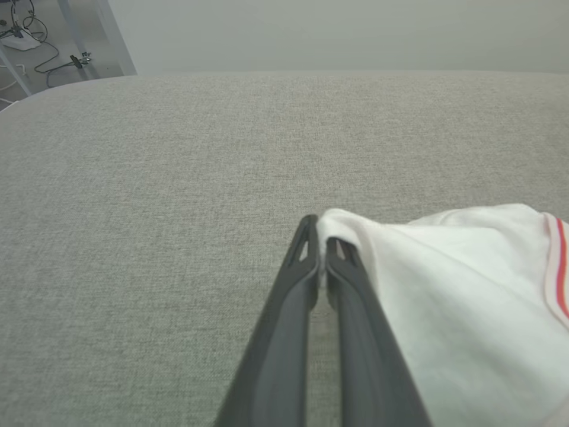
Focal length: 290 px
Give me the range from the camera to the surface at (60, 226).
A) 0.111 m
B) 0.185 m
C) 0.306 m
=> B) 0.185 m
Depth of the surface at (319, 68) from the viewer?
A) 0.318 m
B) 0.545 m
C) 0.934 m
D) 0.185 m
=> B) 0.545 m
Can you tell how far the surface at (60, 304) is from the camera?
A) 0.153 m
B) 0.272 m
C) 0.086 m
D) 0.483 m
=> A) 0.153 m
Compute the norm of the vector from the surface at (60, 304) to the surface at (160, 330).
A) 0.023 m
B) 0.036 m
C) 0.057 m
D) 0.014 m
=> C) 0.057 m
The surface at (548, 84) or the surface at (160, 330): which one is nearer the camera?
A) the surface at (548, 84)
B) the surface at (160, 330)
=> B) the surface at (160, 330)
